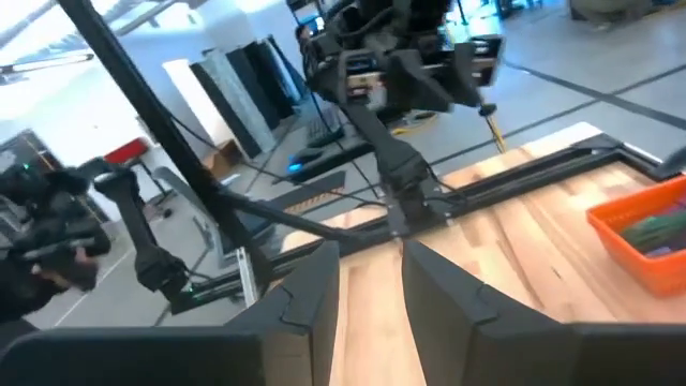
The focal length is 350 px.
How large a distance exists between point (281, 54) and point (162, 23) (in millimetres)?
1699

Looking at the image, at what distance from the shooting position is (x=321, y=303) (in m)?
0.07

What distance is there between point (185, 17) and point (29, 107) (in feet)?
7.58

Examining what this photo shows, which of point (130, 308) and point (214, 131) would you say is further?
point (214, 131)

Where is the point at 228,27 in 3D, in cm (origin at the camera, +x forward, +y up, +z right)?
(510.6, 247.9, -164.1)

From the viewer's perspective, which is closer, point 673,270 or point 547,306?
point 673,270

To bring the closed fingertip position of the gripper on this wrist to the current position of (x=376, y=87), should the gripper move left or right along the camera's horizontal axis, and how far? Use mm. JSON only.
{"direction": "right", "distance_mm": 28}

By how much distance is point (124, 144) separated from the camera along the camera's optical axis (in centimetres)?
479.0

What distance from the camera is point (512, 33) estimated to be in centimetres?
494.6

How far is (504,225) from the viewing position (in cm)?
60.2

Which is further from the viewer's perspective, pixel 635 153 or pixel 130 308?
pixel 130 308

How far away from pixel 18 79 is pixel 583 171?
19.074 feet

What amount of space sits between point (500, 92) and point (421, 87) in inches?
142.41

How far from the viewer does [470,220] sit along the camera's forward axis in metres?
0.65

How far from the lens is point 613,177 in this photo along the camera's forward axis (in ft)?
1.90

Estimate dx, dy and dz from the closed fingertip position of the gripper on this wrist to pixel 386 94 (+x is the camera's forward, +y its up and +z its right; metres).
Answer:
(0.260, 0.125, 0.039)

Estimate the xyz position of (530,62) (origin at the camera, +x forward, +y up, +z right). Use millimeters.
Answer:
(3792, 1457, 2088)

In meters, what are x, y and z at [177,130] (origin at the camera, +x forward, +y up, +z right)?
(0.639, 0.120, -0.300)

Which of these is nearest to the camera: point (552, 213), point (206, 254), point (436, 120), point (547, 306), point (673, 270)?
point (673, 270)

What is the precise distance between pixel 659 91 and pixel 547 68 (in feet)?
4.40

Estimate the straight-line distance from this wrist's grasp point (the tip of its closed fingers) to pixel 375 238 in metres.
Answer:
0.62

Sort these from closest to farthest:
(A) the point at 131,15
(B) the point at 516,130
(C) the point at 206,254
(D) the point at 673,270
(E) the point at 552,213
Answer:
1. (D) the point at 673,270
2. (E) the point at 552,213
3. (B) the point at 516,130
4. (C) the point at 206,254
5. (A) the point at 131,15

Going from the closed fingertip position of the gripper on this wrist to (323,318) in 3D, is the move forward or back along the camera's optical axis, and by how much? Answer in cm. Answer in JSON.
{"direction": "back", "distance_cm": 4.4}

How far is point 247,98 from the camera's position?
535.5 centimetres

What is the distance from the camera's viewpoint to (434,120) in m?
3.68

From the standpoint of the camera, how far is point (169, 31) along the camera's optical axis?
4942 millimetres

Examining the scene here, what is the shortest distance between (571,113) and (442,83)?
2731 millimetres
